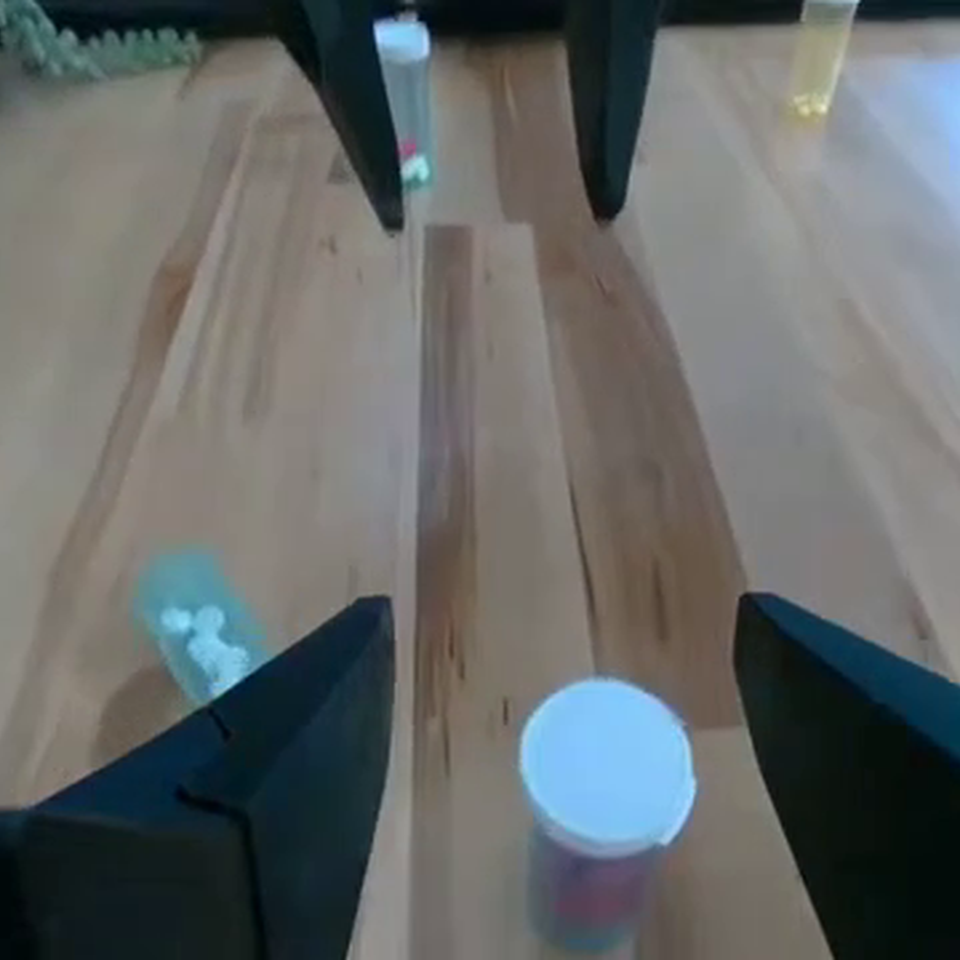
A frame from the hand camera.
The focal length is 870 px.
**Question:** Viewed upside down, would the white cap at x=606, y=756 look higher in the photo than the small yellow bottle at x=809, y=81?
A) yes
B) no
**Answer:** A)

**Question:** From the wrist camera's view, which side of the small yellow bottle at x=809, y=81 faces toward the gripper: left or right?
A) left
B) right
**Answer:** A)

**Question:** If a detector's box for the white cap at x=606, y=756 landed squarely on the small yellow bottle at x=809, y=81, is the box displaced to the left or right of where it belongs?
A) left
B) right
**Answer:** B)

